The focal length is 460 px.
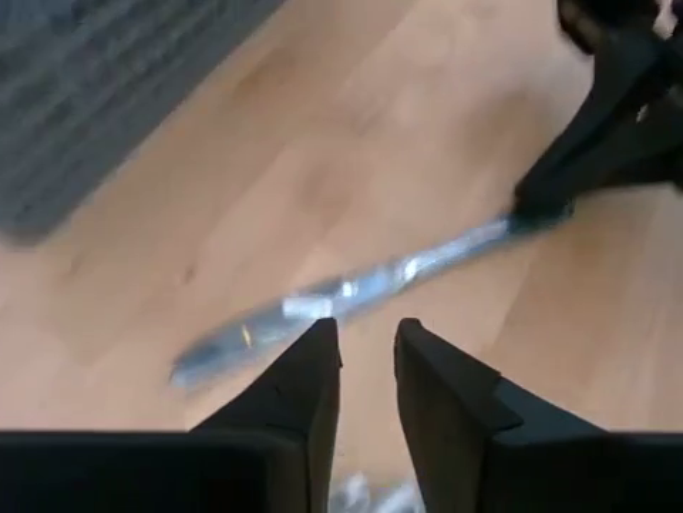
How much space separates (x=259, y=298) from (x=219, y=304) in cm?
1.8

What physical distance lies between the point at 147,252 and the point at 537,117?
0.768 feet

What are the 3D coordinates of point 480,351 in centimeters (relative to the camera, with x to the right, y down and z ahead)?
(6.2, 4.3, 20.9)

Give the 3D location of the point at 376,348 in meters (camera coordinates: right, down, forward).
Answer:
(0.015, 0.040, 0.202)

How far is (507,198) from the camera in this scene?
250 millimetres

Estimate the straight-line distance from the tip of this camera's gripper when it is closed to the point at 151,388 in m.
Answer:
0.11

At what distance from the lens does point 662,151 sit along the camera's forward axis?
21.5 cm

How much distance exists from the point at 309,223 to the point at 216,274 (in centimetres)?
5.1

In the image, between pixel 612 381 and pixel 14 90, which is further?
pixel 612 381

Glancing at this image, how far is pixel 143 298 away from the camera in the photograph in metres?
0.20

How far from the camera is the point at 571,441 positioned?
0.04 m

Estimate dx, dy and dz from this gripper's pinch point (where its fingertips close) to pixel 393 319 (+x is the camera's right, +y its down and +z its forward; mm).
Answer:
(17, 8, 100)

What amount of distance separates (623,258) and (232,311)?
201mm

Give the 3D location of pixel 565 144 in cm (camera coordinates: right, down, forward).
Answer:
(10.9, -5.4, 22.8)

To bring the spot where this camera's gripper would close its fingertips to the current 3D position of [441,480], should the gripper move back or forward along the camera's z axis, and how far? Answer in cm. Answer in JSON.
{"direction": "back", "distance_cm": 3.3}

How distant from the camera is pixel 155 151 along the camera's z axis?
0.23 m

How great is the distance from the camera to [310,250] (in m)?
0.22

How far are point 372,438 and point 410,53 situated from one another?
0.748 ft

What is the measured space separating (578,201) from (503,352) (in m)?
0.10

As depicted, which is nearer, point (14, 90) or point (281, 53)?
point (14, 90)

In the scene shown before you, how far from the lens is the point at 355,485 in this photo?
0.18 meters

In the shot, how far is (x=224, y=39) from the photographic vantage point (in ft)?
0.83

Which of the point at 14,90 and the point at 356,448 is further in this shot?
the point at 356,448

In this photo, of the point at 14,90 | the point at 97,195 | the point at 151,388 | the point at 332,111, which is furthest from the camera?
the point at 332,111

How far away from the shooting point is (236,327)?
0.20 meters

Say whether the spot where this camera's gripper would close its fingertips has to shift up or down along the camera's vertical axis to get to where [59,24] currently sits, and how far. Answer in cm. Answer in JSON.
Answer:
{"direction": "up", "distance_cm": 9.8}

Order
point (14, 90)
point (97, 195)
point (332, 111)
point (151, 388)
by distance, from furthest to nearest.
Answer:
point (332, 111) → point (97, 195) → point (151, 388) → point (14, 90)
